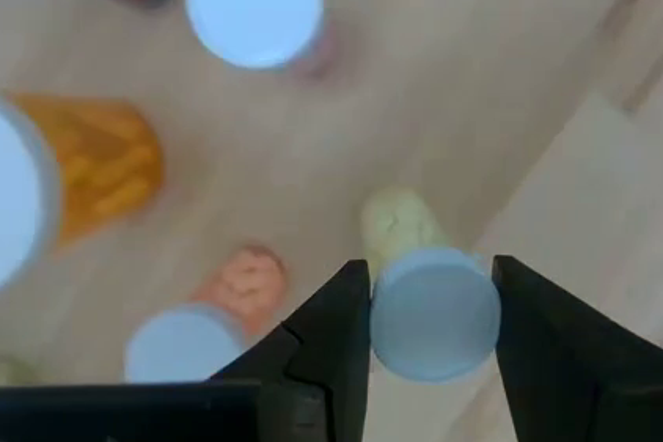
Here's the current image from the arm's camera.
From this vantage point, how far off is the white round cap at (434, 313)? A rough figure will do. 0.09 m from the camera.
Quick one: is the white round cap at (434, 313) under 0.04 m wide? yes
